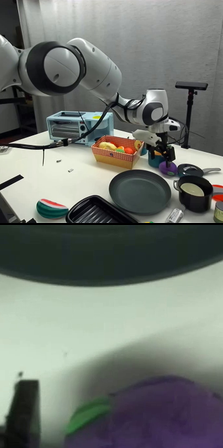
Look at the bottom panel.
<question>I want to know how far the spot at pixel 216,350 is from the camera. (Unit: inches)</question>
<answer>Seen from the camera, the spot at pixel 216,350 lies at a depth of 9.5 in.</answer>
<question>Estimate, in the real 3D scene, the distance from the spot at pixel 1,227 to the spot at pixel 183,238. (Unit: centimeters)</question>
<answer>The spot at pixel 183,238 lies at a distance from the spot at pixel 1,227 of about 7.6 cm.</answer>
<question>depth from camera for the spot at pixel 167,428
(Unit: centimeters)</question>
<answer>Measured from the camera, the spot at pixel 167,428 is 20.2 cm away.</answer>
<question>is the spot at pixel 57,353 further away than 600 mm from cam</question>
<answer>No</answer>
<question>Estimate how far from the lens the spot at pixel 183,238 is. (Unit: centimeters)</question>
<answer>The z-distance from the camera to the spot at pixel 183,238 is 19.5 cm.</answer>
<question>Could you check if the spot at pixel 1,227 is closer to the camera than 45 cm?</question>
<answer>Yes</answer>
